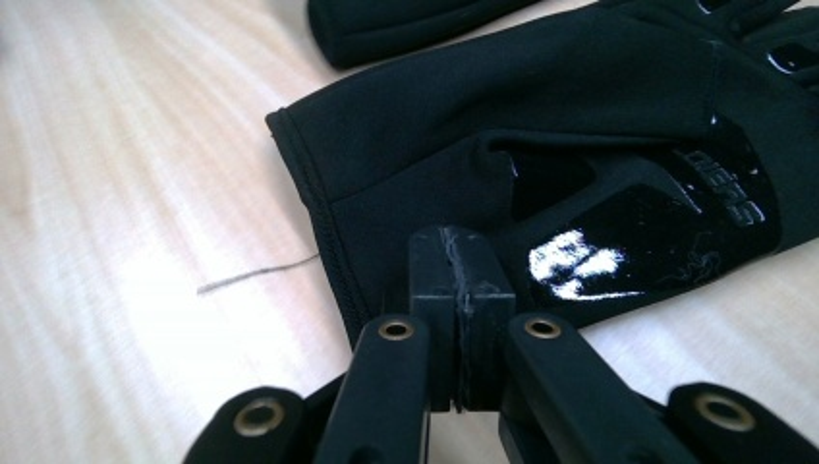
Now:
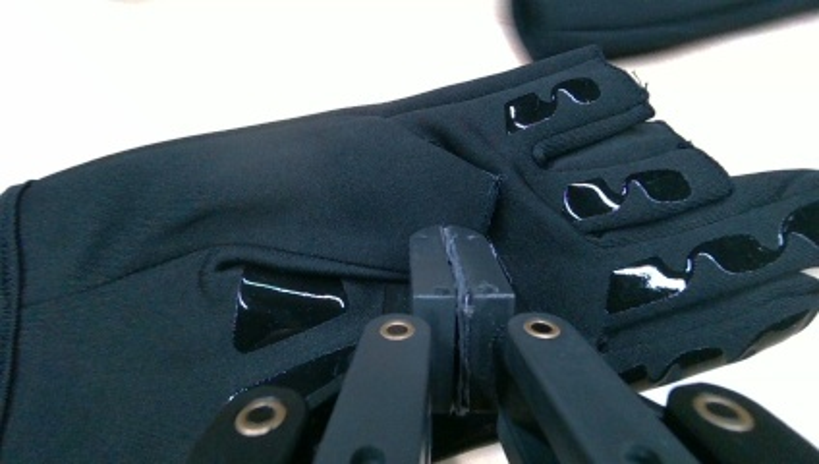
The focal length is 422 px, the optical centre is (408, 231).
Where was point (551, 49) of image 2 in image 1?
[344, 54]
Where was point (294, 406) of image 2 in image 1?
on the gripper
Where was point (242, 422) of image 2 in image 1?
on the gripper
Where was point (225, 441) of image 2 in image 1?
on the gripper
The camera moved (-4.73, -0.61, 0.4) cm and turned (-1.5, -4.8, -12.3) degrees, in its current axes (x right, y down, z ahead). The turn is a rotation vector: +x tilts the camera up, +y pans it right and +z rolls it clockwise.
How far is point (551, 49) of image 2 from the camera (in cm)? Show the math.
In image 1: (344, 54)
Lens distortion: small
Without the rotation = (344, 54) rotated by (1.5, 4.8, 12.3) degrees = (419, 36)
Shift in x = 419 − 551 = -132 px
Pixels from centre = 419 − 408 = 11 px
Depth = (focal length × move right − pixels from centre × move ahead) / shift = (422 × (-4.73) − 11 × 0.4) / (-132) = (-1996.06 − 4.4) / (-132) = -2000.46 / (-132) = 15.2 cm
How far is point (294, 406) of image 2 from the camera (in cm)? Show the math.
In image 1: it moves with the camera, so can't triangulate
Depth ≈ 5.6 cm
